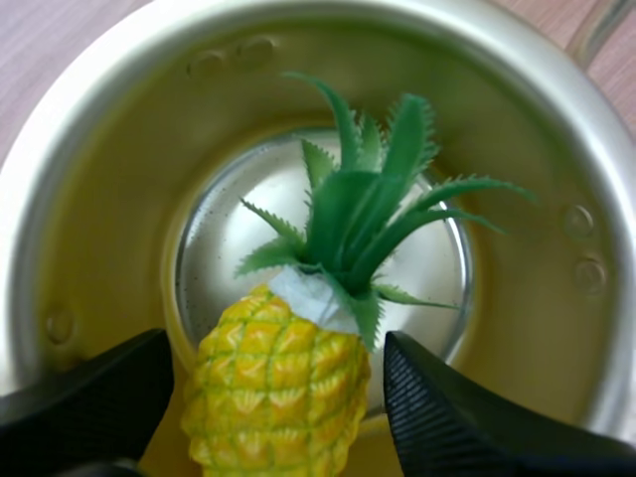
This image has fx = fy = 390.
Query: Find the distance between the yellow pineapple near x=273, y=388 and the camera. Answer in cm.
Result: 9.4 cm.
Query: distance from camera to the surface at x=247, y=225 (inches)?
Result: 6.2 in.
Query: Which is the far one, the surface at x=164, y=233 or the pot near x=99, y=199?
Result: The surface at x=164, y=233.
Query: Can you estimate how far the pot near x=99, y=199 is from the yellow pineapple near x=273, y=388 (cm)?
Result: 7.1 cm.
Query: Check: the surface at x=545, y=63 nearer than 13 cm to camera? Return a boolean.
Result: True
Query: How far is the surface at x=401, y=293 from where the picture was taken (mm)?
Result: 158 mm.
